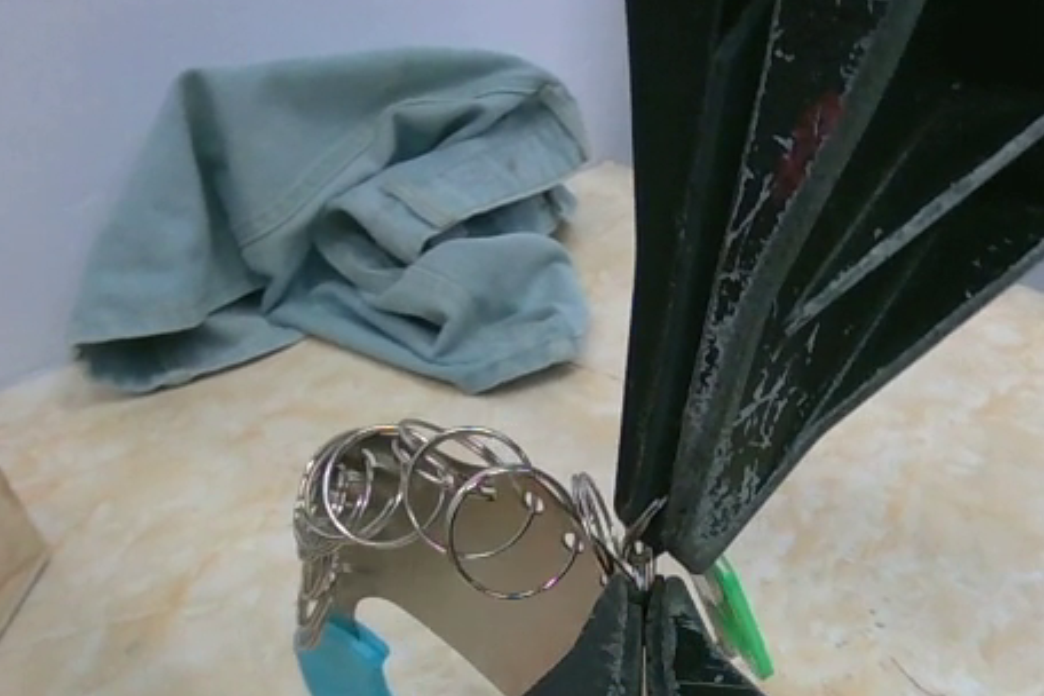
Which of the image's two halves, right or left, should you print if you want the part of the crumpled cloth located at (358,184) out of the print?
(1) left
(2) right
=> (2) right
To slide the dangling keys located at (358,683) away from the centre of the photo, which side of it should I push, right or left?
(1) right
(2) left
=> (1) right
